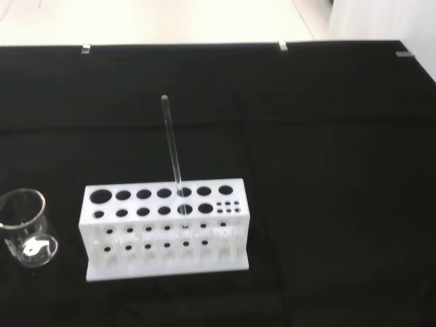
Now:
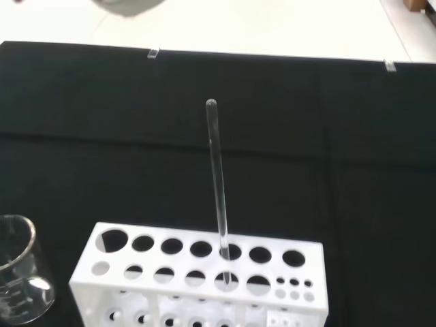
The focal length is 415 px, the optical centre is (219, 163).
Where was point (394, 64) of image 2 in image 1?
[286, 44]
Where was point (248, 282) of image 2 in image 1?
[199, 208]
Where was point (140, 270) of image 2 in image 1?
[126, 212]
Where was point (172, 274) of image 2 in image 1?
[148, 211]
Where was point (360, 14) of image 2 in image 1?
out of view
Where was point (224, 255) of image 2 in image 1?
[180, 195]
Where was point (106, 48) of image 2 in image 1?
[42, 47]
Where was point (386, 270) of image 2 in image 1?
[287, 193]
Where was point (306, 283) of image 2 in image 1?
[235, 202]
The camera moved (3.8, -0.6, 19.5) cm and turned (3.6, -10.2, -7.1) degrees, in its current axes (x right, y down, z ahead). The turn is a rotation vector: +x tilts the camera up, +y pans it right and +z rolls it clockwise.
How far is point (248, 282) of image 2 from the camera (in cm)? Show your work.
In image 1: (199, 208)
Lens distortion: small
Corrected for the turn = (199, 208) rotated by (-3.6, 10.2, 7.1) degrees = (266, 237)
Shift in y = 237 - 282 = -45 px
Pixels from centre = 237 - 163 = 74 px
Depth = (focal length · move down - pixels from centre · move ahead) / shift = (415 · (-0.6) - 74 · 19.5) / (-45) = (-249 - 1443) / (-45) = -1692 / (-45) = 37.6 cm
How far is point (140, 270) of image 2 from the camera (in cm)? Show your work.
In image 1: (126, 212)
Lens distortion: small
Corrected for the turn = (126, 212) rotated by (-3.6, 10.2, 7.1) degrees = (194, 230)
Shift in x = 194 - 140 = 54 px
Pixels from centre = 194 - 219 = -25 px
Depth = (focal length · move right - pixels from centre · move ahead) / shift = (415 · 3.8 - (-25) · 19.5) / 54 = (1577 - (-487.5)) / 54 = 2064.5 / 54 = 38.2 cm
